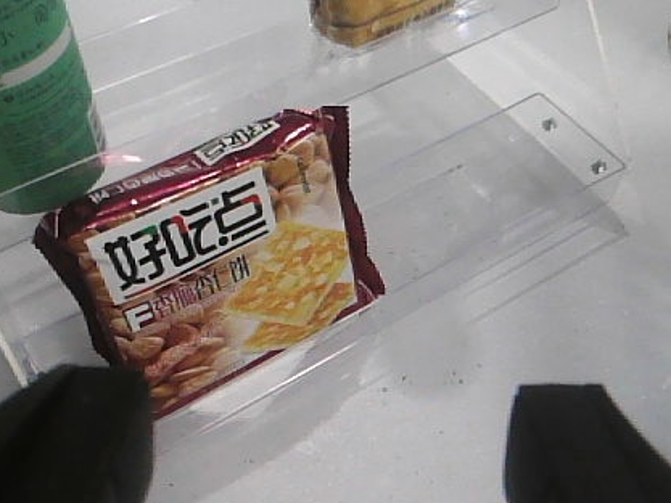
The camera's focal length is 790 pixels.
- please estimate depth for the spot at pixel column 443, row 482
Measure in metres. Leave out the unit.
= 0.386
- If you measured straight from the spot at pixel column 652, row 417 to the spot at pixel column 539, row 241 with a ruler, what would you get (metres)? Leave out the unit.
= 0.121
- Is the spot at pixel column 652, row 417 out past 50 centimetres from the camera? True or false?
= false
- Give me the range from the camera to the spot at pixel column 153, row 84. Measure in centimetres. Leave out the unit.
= 55.9
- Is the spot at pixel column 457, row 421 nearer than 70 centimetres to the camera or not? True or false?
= true
